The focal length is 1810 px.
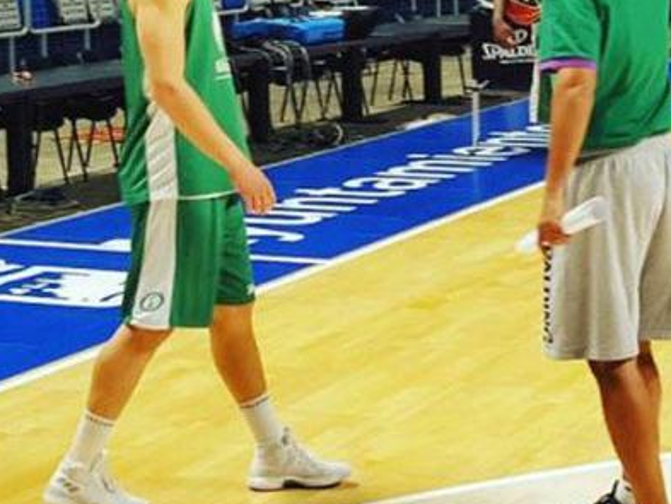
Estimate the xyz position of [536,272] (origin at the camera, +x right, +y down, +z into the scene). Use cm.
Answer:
(85, 9, 764)

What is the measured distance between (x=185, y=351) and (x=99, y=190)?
401 cm

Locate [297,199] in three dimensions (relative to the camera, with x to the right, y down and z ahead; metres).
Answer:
(-0.20, -0.28, 9.70)

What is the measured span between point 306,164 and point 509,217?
7.68 feet

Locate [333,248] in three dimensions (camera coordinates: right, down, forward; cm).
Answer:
(-1, -2, 825)

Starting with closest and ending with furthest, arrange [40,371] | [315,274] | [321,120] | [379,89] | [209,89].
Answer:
[209,89] < [40,371] < [315,274] < [321,120] < [379,89]

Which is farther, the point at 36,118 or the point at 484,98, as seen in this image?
the point at 484,98

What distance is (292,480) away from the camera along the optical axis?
4.71 metres

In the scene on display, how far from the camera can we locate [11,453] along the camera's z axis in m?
5.11

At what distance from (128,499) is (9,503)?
0.36 meters

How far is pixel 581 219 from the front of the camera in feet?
12.4

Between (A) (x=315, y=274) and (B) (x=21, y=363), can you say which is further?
(A) (x=315, y=274)

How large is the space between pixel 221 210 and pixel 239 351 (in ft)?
1.28

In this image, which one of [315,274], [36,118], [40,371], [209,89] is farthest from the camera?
[36,118]

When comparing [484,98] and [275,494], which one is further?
[484,98]

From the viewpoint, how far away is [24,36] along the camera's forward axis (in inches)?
545

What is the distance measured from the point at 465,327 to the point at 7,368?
167cm

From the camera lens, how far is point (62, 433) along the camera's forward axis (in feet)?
17.4

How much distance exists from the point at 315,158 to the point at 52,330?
16.0ft

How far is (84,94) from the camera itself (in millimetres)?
10471

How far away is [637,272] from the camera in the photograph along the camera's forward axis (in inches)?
153

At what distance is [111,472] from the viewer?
15.5 ft

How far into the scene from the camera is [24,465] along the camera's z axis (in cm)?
500
